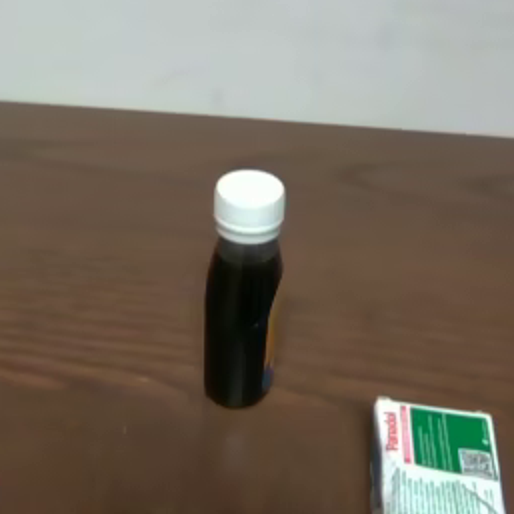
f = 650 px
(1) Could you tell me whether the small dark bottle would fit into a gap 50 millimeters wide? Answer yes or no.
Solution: yes
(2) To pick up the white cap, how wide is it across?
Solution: 28 millimeters
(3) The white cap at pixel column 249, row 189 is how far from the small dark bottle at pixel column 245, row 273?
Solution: 37 millimeters
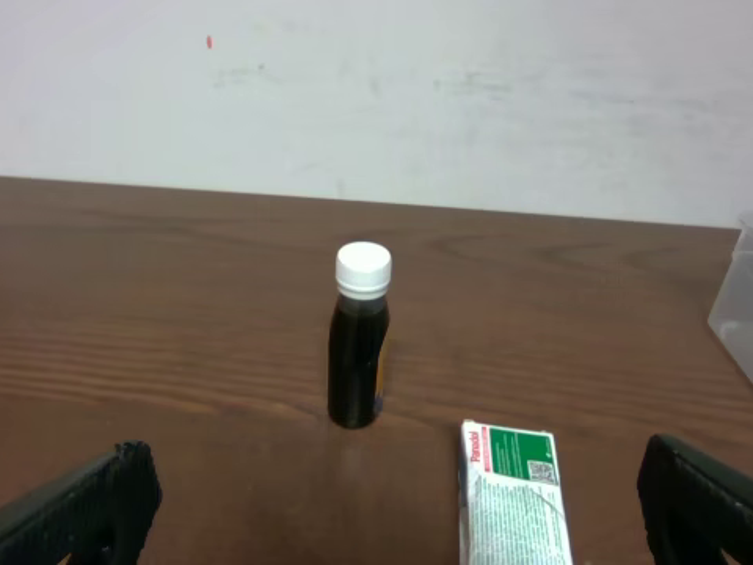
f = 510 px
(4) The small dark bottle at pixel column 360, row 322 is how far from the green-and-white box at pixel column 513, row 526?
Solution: 125 millimeters
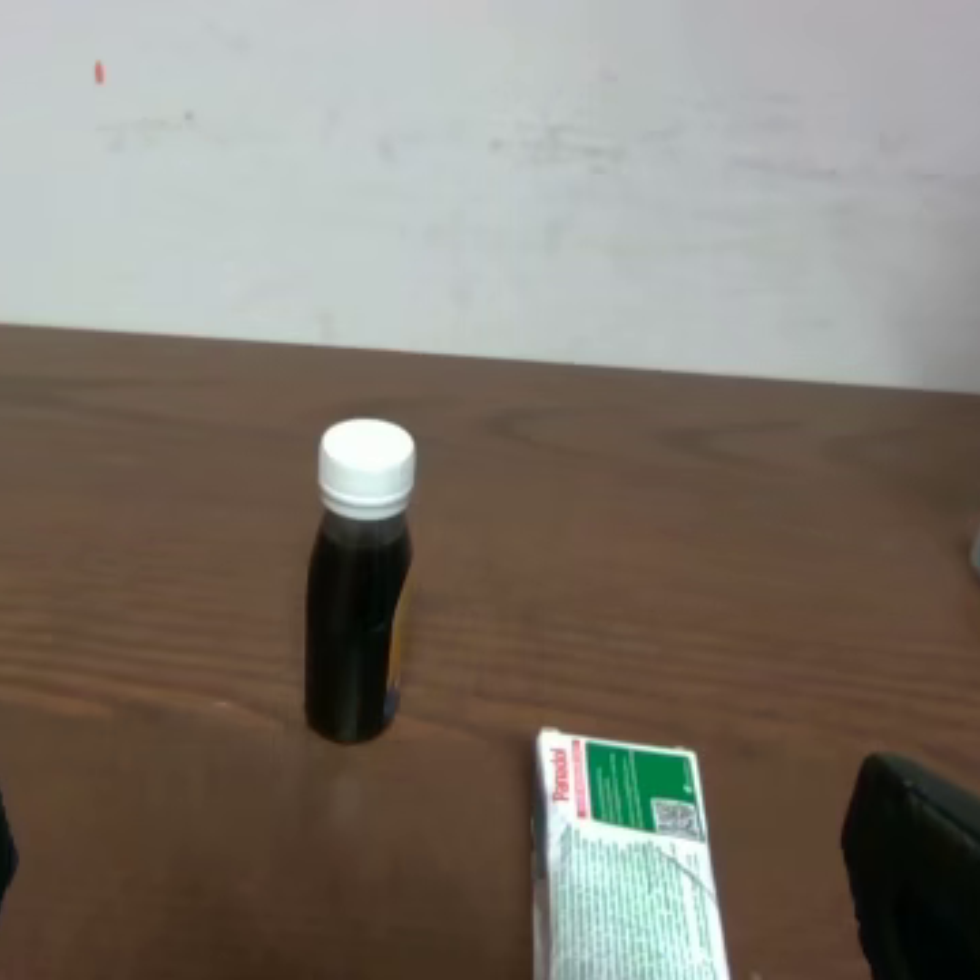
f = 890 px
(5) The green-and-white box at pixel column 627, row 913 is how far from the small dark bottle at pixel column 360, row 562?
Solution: 125 millimeters
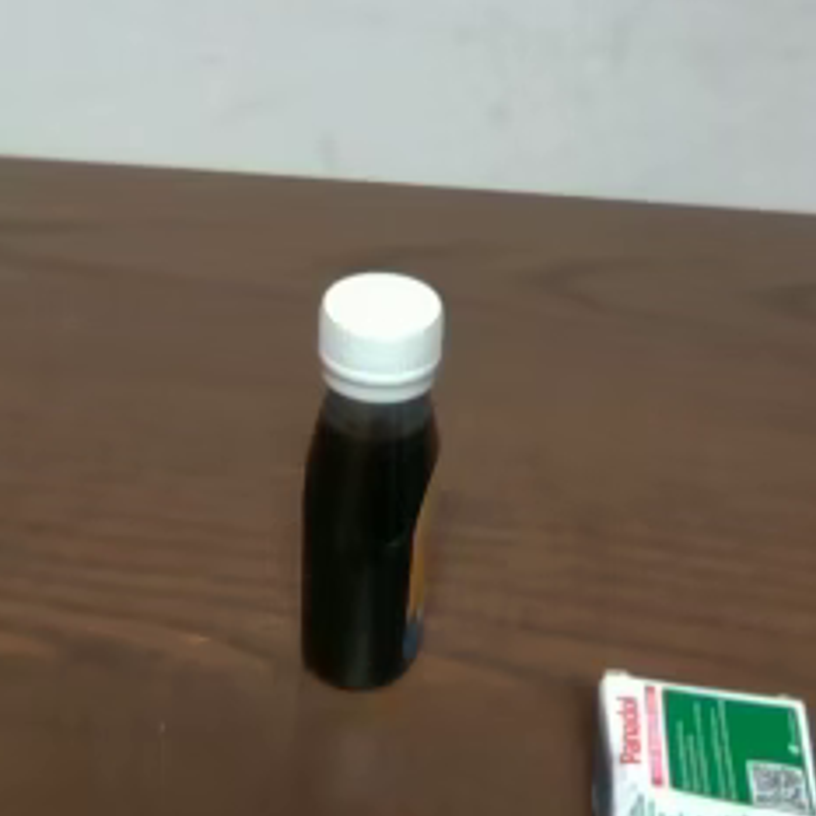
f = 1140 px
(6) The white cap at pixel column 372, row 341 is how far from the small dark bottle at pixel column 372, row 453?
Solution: 30 millimeters
